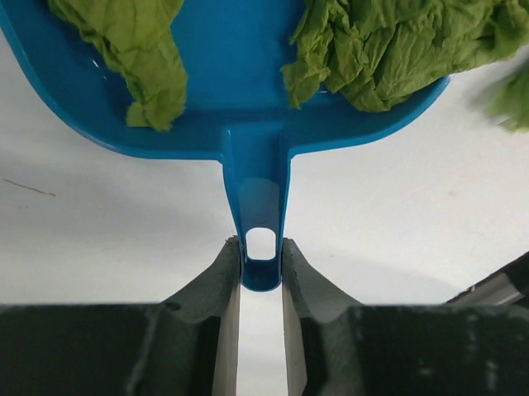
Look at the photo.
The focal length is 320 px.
Input: I'd like to know the width of the handle @ [256, 161]. Tell me briefly.
Output: Approximately 0.8 inches.
Input: How far into the scene is the handle @ [256, 161], counting from the camera? Tell me briefly.
Output: The depth is 4.2 inches.
Input: Depth estimate for the blue dustpan @ [237, 123], please. Tell me briefly.
Output: The blue dustpan @ [237, 123] sits about 4.0 inches away.
